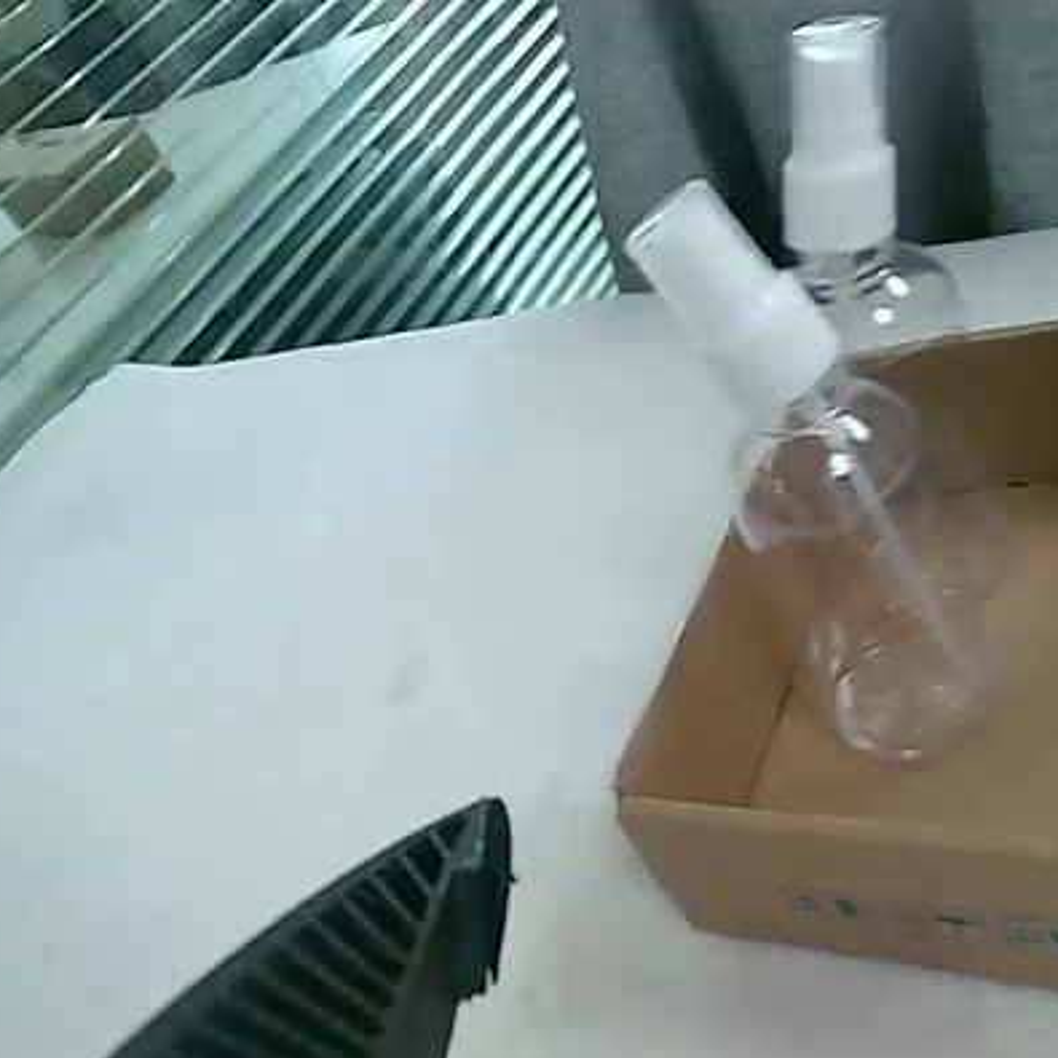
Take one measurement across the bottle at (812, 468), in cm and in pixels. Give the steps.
Physical size ≈ 3.9 cm
Edge pixels: (741, 501), (917, 422)
Size in the image = √((917 − 741)² + (501 − 422)²) = 193 px
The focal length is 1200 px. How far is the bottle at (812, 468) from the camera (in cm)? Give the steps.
Distance = focal length × physical size / size in the image = 1200 × 3.9 / 193 = 24.2 cm
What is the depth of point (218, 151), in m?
0.833
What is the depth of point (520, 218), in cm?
105.6
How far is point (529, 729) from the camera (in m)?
0.363
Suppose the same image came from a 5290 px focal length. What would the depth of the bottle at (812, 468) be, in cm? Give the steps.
Distance = focal length × physical size / size in the image = 5290 × 3.9 / 193 = 106.9 cm
